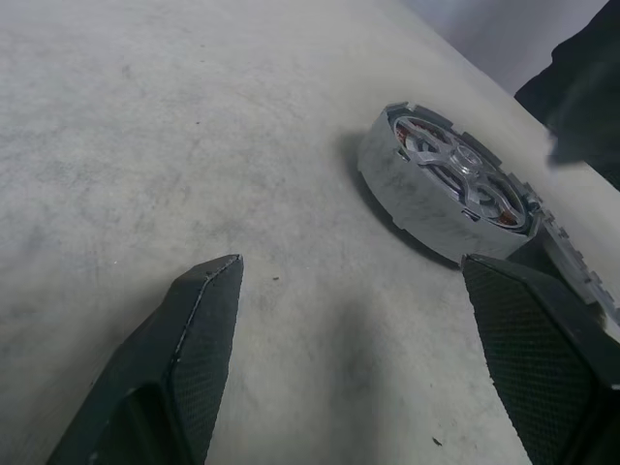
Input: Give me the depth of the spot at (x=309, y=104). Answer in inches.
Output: approx. 6.8 inches
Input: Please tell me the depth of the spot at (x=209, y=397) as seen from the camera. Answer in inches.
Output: approx. 2.6 inches
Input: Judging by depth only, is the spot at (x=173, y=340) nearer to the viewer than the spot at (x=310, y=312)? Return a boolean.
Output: true
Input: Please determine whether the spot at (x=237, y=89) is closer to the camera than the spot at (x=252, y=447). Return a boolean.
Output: false
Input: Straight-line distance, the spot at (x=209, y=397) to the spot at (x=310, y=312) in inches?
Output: approx. 1.4 inches
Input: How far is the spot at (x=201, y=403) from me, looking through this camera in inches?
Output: approx. 2.5 inches
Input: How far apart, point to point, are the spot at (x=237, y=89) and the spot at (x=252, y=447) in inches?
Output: approx. 5.1 inches
